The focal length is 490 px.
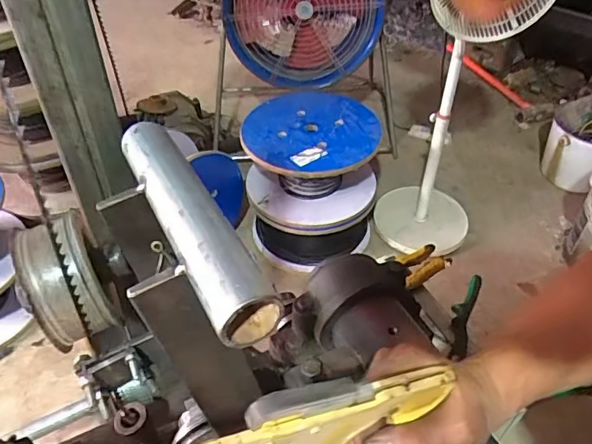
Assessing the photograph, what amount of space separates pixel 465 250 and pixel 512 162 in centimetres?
72.2

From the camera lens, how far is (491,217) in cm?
175.2

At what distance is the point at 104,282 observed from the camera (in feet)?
1.088

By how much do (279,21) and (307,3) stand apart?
16.8cm

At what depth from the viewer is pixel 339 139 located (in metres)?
1.423

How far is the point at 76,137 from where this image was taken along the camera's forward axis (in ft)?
1.163

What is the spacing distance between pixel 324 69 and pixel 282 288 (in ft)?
2.667

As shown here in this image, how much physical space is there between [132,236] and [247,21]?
1608mm

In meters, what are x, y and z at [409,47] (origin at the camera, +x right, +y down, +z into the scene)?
(0.627, -0.962, 2.705)

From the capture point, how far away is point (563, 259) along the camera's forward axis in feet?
5.321

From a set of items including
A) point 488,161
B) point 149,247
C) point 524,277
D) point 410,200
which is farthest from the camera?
point 488,161

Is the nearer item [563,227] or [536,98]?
[563,227]

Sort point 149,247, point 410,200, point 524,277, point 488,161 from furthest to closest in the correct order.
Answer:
point 488,161, point 410,200, point 524,277, point 149,247

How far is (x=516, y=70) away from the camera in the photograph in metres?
2.430

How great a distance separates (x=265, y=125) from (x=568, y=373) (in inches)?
47.30

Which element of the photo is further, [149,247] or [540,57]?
[540,57]

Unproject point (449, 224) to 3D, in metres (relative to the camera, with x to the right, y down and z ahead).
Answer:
(0.520, 0.009, 1.664)

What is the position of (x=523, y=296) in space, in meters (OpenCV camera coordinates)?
(0.686, 0.226, 1.476)

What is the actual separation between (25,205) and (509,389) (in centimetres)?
159.9

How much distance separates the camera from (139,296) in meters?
0.251

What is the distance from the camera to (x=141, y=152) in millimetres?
315

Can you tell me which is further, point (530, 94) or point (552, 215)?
point (530, 94)

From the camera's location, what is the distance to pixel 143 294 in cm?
25.1
